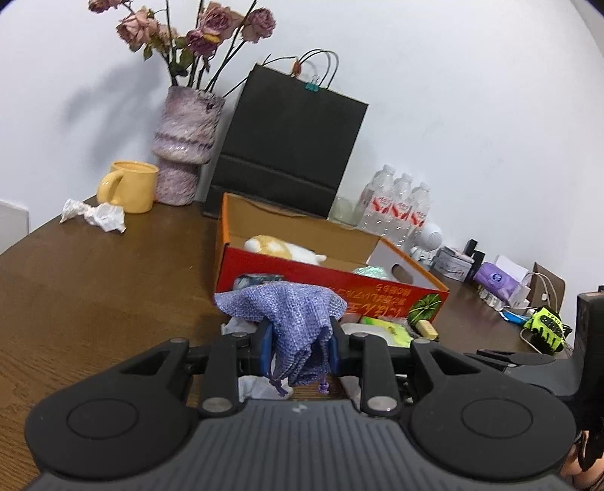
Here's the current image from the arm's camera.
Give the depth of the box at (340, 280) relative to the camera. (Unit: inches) 12
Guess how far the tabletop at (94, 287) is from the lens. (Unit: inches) 9
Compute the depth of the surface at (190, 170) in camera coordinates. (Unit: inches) 21
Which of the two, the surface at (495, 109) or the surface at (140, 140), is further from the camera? surface at (495, 109)
